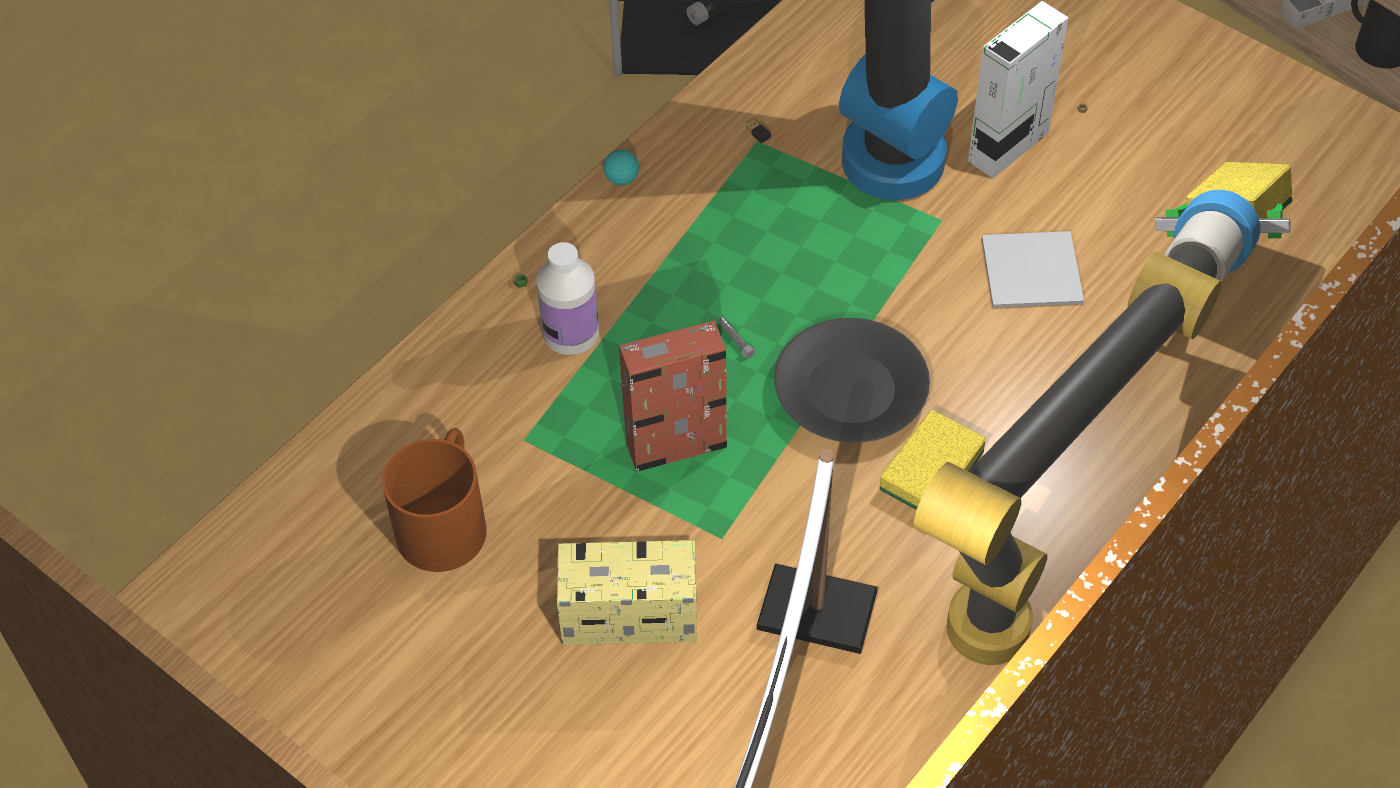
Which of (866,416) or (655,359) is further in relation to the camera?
(866,416)

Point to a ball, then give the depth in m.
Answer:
(621,167), 2.323 m

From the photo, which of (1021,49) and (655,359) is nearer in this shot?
(655,359)

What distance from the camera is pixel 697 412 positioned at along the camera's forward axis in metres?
2.078

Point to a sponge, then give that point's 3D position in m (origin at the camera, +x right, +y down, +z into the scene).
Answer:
[929, 455], at (0.228, 0.061, 2.104)

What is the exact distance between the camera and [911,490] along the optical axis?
208.0 centimetres

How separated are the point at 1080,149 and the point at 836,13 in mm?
345

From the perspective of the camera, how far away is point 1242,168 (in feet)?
7.169

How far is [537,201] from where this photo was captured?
10.614ft

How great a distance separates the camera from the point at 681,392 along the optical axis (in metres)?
2.043

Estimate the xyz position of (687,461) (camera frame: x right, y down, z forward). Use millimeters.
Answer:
(-13, 68, 2135)

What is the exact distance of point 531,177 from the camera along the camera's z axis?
10.709 ft

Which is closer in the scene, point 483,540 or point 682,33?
point 483,540

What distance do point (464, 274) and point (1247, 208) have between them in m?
1.402

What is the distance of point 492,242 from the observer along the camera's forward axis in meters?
3.188

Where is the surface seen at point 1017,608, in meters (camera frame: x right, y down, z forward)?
(0.285, 0.193, 1.907)

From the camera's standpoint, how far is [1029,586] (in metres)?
1.909

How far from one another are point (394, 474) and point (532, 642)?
0.209m

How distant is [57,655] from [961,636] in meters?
0.813
